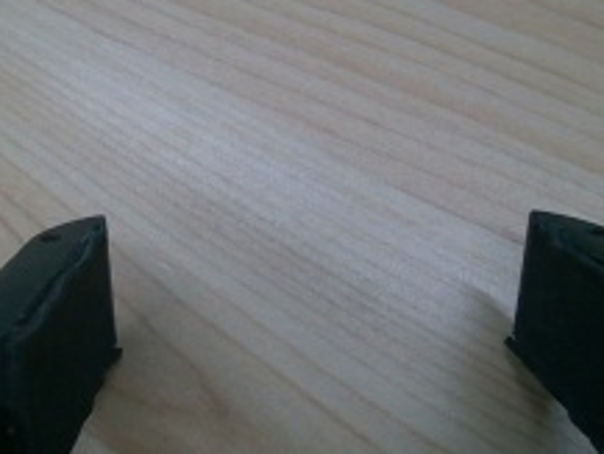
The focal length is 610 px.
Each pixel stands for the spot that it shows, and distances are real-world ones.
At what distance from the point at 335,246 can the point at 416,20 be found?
0.064 meters

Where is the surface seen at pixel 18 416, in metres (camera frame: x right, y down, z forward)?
(-0.030, 0.020, 0.061)

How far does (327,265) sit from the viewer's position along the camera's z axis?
0.113m

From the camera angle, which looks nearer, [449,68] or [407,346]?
[407,346]

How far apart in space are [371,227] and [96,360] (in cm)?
5.7

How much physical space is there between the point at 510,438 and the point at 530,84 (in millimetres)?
78

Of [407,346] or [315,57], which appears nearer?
[407,346]

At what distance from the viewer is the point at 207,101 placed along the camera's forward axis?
130 millimetres

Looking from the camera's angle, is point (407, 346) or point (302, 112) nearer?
point (407, 346)

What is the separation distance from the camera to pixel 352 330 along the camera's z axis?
0.108m

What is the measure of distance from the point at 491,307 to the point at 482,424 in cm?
2.1

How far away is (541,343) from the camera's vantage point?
0.090 m

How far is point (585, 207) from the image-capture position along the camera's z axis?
0.404 feet

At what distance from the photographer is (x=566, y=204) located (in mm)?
123

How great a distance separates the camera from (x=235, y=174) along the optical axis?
122 mm

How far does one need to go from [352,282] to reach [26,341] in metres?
0.063

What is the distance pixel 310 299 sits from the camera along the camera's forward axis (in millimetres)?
110

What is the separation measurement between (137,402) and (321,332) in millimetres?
33

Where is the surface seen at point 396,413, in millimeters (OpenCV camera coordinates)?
(15, 31, 102)

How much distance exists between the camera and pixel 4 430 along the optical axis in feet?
0.203

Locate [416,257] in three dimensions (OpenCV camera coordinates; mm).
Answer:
(21, 6, 115)
